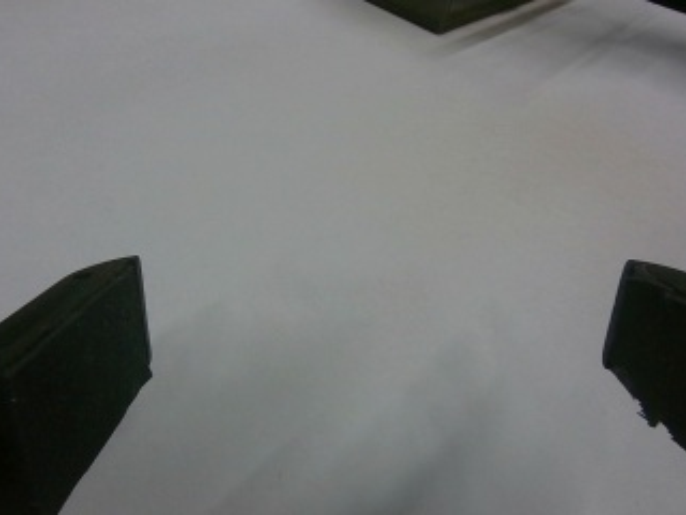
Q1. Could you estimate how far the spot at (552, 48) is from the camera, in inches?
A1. 14.8 inches

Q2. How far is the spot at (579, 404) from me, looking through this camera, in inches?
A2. 6.3 inches

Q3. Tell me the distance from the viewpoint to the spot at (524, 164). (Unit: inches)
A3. 10.0 inches

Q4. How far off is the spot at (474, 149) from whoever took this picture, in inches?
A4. 10.1 inches

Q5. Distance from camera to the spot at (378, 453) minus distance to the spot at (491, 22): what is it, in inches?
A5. -10.3 inches

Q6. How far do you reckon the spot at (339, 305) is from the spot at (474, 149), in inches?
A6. 5.4 inches

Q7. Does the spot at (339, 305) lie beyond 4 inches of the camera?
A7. yes

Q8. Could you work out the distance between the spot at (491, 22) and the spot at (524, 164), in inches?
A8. 8.3 inches

